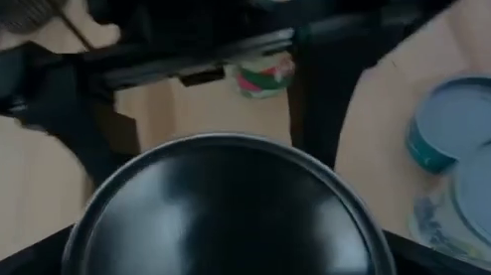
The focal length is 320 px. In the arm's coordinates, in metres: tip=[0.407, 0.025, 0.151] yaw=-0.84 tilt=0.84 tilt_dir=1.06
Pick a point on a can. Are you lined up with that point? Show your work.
Can: pixel (462, 218)
Going straight down, the gripper lands at: (228, 227)
Error right in the image ≈ 0.095 m
Error up in the image ≈ 0.014 m
Image right, in the arm's axes = (cos(yaw), sin(yaw)) = (cos(-0.84), sin(-0.84)) = (0.667, -0.745)
Image up, in the arm's axes = (-sin(yaw), cos(yaw)) = (0.745, 0.667)
Move = error right × image right + error up × image up = 0.095 × (0.667, -0.745) + 0.014 × (0.745, 0.667) = (0.074, -0.061) m
New position = tip + move = (0.407, 0.025) + (0.074, -0.061) = (0.481, -0.036) m
Distance to move = √(0.074² + (-0.061)²) = 0.096 m
Lined up (within 0.02 m)? 0.096 ≥ 0.02, so no
